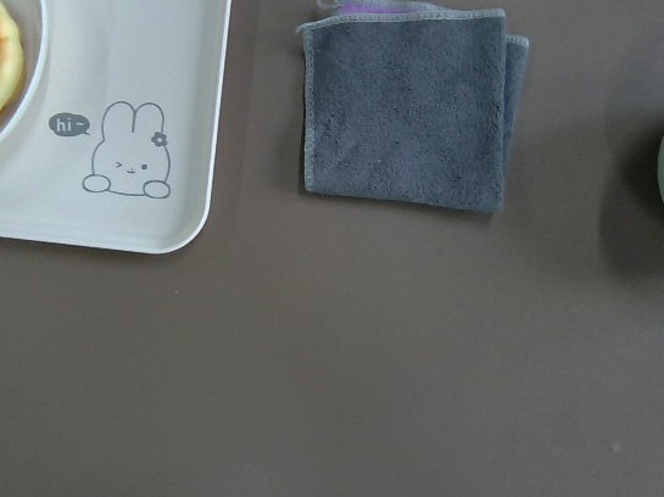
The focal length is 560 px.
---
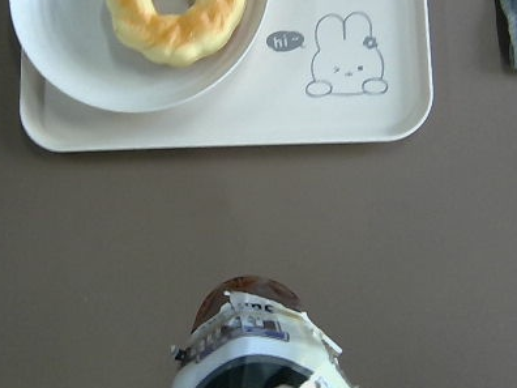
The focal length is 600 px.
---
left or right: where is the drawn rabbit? right
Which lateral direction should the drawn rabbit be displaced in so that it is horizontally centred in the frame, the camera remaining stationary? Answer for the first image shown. right
